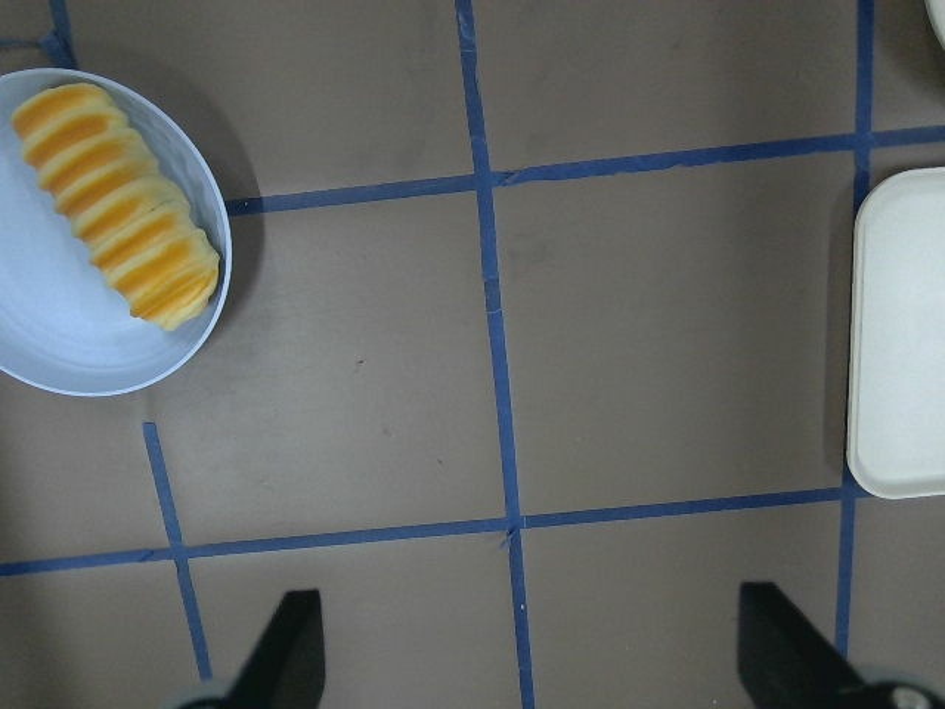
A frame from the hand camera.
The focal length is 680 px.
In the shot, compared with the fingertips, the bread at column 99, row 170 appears higher.
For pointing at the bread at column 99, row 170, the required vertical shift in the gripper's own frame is up.
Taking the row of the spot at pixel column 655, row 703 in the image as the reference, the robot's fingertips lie above it.
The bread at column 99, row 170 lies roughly 36.4 cm from the fingertips.
